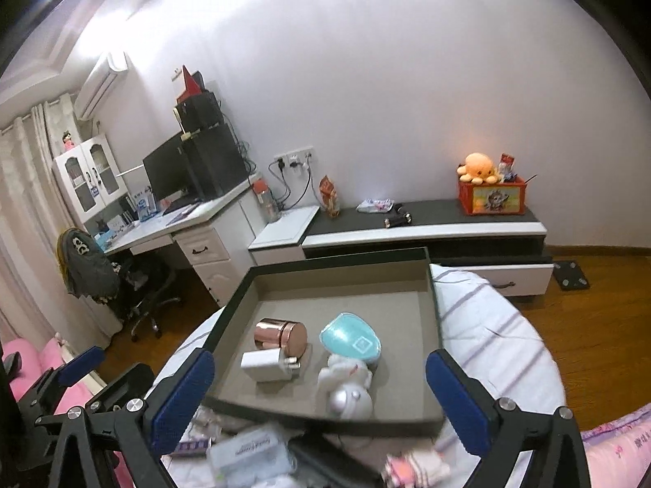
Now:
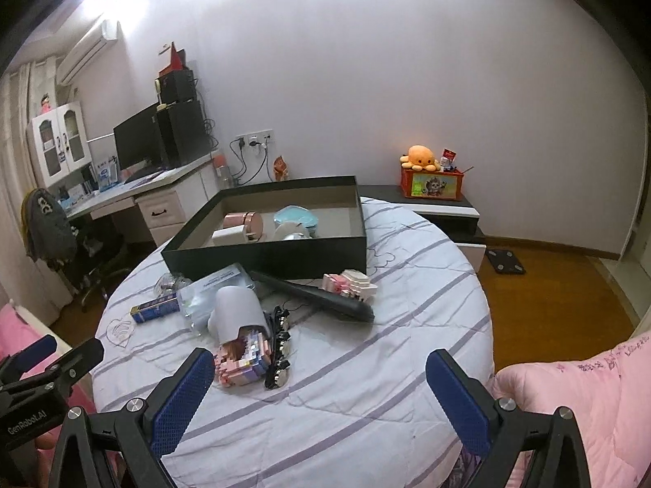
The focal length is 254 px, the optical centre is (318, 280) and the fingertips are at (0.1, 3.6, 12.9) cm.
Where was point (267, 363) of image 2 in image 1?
out of view
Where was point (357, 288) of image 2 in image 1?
[424, 478]
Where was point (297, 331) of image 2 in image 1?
out of view
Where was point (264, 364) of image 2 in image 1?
out of view
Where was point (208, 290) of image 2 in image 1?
[241, 461]
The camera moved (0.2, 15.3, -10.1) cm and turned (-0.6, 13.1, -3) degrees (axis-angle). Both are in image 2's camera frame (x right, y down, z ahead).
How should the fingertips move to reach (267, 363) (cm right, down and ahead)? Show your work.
In image 1: out of view, so can't triangulate
Depth: about 21.1 cm
Right of the camera: about -4.5 cm
Down from the camera: about 7.3 cm
From the fingertips = (right, down, depth) - fingertips = (-4.5, 7.3, 21.1) - (0.1, 3.6, 12.9) = (-4.6, 3.7, 8.2) cm
Between the fingers? no
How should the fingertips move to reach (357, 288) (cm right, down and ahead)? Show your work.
In image 1: (424, 478)
Lens distortion: too large to triangulate
Depth: about 25.8 cm
Right of the camera = (x - centre x) * depth / focal length = (357 - 318) * 25.8 / 254 = 4.0 cm
Down from the camera = (y - centre y) * depth / focal length = (288 - 280) * 25.8 / 254 = 0.8 cm
From the fingertips = (right, down, depth) - fingertips = (4.0, 0.8, 25.8) - (0.1, 3.6, 12.9) = (3.9, -2.8, 12.9) cm
Between the fingers? no
